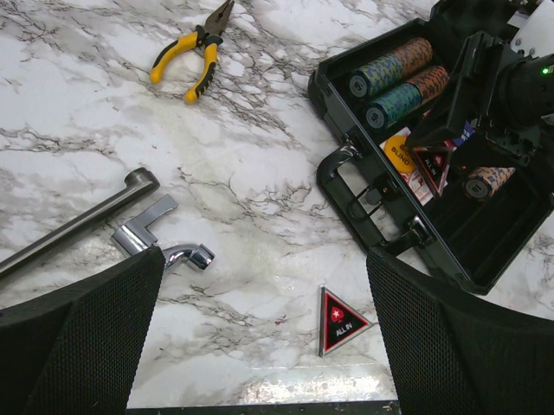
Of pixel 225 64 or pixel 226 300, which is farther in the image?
pixel 225 64

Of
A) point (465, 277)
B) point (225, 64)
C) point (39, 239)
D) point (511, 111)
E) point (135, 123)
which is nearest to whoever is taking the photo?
point (39, 239)

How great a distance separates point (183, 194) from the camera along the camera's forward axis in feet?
1.12

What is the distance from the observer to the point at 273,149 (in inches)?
15.36

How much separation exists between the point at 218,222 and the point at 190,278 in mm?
62

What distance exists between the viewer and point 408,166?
1.354ft

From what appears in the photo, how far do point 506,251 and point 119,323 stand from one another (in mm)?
452

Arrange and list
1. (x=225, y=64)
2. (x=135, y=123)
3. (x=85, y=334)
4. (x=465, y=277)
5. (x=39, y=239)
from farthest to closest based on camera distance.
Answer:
(x=225, y=64)
(x=465, y=277)
(x=135, y=123)
(x=39, y=239)
(x=85, y=334)

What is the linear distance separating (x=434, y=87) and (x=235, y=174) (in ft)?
0.96

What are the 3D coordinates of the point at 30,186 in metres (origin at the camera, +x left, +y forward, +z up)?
(0.222, 0.299, 0.023)

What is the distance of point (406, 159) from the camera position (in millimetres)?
413

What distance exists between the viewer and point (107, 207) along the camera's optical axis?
11.55 inches

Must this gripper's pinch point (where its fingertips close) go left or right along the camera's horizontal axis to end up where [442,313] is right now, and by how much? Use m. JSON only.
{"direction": "right", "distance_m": 0.047}

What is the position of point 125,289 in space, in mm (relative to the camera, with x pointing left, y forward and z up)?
(52, 114, -26)

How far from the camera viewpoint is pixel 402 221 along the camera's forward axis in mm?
397

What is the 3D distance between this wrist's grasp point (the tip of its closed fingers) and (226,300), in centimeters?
19.8

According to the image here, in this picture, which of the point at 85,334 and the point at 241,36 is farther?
the point at 241,36

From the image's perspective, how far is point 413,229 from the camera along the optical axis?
1.233ft

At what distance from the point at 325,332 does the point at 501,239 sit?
26.3 cm

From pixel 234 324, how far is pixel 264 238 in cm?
9.2

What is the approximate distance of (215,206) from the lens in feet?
1.15

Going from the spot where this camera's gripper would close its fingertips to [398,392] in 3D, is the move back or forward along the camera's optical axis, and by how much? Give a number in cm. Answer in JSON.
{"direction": "back", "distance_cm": 3.5}

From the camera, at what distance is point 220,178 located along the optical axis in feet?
1.18

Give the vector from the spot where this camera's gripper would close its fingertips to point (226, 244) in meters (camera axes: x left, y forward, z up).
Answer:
(0.047, 0.194, -0.014)

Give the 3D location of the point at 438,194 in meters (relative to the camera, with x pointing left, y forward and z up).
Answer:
(-0.193, 0.412, 0.021)

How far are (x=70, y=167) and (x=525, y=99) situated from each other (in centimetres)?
41.2

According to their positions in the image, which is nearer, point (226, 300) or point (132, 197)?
point (132, 197)
